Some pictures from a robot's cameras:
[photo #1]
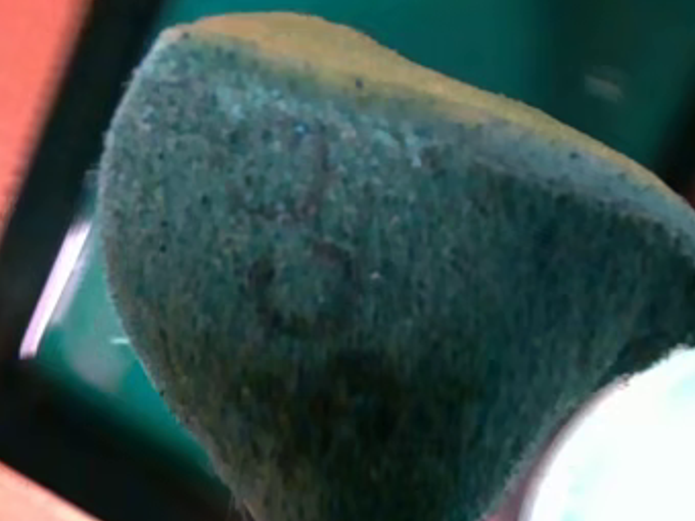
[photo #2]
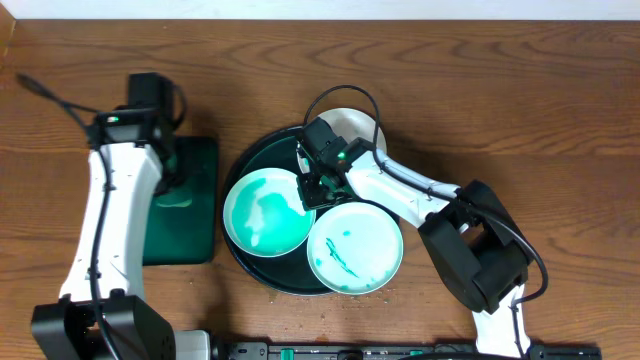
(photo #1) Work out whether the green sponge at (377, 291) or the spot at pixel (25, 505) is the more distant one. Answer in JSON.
{"answer": "spot at pixel (25, 505)"}
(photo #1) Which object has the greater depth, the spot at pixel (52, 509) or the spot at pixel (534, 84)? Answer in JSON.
{"answer": "spot at pixel (52, 509)"}
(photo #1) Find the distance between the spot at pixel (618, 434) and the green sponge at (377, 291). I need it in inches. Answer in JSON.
{"answer_in": 8.1}
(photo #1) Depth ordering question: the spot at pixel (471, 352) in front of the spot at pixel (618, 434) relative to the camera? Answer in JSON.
{"answer": true}
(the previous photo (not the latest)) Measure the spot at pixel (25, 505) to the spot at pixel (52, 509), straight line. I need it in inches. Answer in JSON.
{"answer_in": 0.5}
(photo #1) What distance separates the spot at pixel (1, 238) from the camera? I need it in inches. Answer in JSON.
{"answer_in": 8.8}
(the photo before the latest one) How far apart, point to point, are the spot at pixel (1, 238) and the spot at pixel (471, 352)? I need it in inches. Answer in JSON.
{"answer_in": 8.1}
